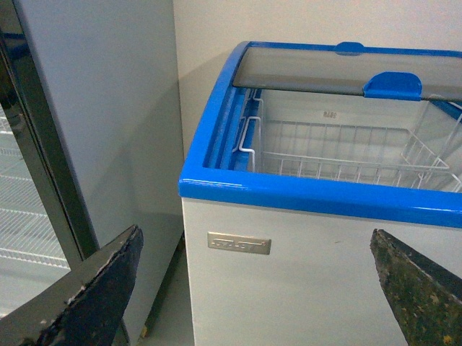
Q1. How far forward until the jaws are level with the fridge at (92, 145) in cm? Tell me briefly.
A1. 35.3 centimeters.

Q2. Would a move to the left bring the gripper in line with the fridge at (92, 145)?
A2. Yes.

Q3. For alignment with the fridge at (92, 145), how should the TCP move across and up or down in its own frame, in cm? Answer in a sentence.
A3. Move the gripper 23.4 centimeters to the left and 12.0 centimeters down.

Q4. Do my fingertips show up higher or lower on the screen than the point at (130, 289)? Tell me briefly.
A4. The fingertips are higher in the 2D image.

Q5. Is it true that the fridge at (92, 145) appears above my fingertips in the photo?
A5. Yes.

